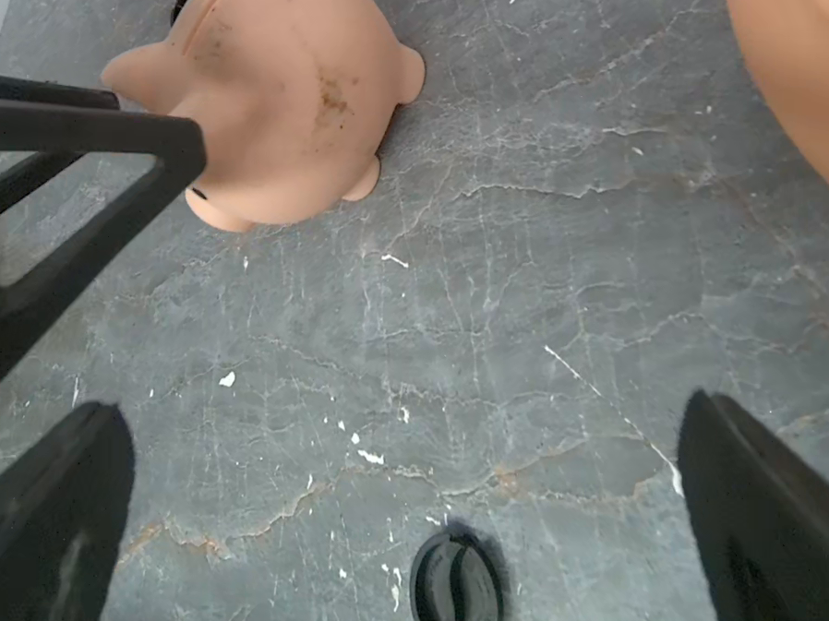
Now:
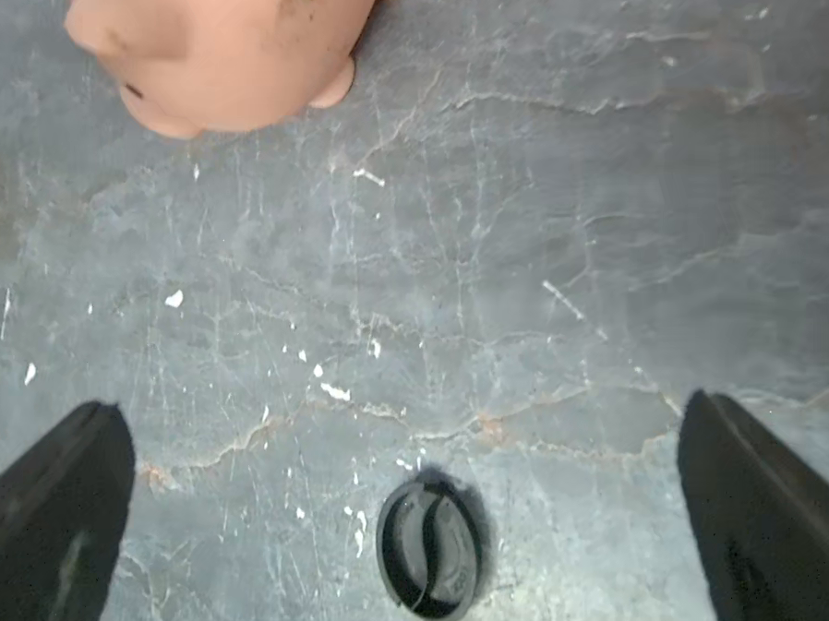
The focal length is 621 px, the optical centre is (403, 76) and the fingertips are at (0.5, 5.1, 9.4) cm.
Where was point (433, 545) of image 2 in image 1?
[460, 595]
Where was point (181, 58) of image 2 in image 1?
[237, 167]
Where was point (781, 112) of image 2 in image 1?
[729, 191]
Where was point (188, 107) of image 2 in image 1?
[242, 207]
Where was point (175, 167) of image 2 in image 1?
[227, 259]
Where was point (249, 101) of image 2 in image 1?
[292, 199]
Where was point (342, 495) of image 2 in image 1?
[379, 553]
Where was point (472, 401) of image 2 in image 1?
[489, 458]
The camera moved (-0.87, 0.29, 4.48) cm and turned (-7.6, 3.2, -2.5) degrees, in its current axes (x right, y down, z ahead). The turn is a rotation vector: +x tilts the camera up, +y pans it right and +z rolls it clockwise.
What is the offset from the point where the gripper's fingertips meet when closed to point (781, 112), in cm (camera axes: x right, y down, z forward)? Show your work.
In image 1: (729, 191)
Lens distortion: small
Corrected for the turn = (729, 191) rotated by (7.6, -3.2, 2.5) degrees = (678, 118)
Parallax in x = 678 - 781 = -103 px
Pixels from centre = 678 - 403 = 275 px
Depth = (focal length × move right - pixels from centre × move ahead) / parallax = (621 × (-0.87) - 275 × 4.48) / (-103) = (-540.27 - 1232) / (-103) = -1772.27 / (-103) = 17.2 cm
Right of the camera = (x - centre x) × depth / focal length = (781 - 403) × 17.2 / 621 = 10.5 cm
Down from the camera = (y - centre y) × depth / focal length = (112 - 76) × 17.2 / 621 = 1.0 cm
Offset = (right, down, depth) - fingertips = (10.5, 1.0, 17.2) - (0.5, 5.1, 9.4) = (10.0, -4.1, 7.8) cm
Would the fingertips close on that exact spot? no
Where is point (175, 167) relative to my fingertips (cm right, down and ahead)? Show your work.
In image 1: (227, 259)
Lens distortion: small
Corrected for the turn = (227, 259) rotated by (7.6, -3.2, 2.5) degrees = (189, 166)
Parallax in x = 189 - 175 = 14 px
Pixels from centre = 189 - 403 = -214 px
Depth = (focal length × move right - pixels from centre × move ahead) / parallax = (621 × (-0.87) - (-214) × 4.48) / 14 = (-540.27 - (-958.72)) / 14 = 418.45 / 14 = 29.9 cm
Right of the camera ≈ -11.0 cm
Down from the camera ≈ 4.1 cm
Offset = (right, down, depth) - fingertips = (-11.0, 4.1, 29.9) - (0.5, 5.1, 9.4) = (-11.5, -1.0, 20.5) cm
Would the fingertips close on that exact spot? no
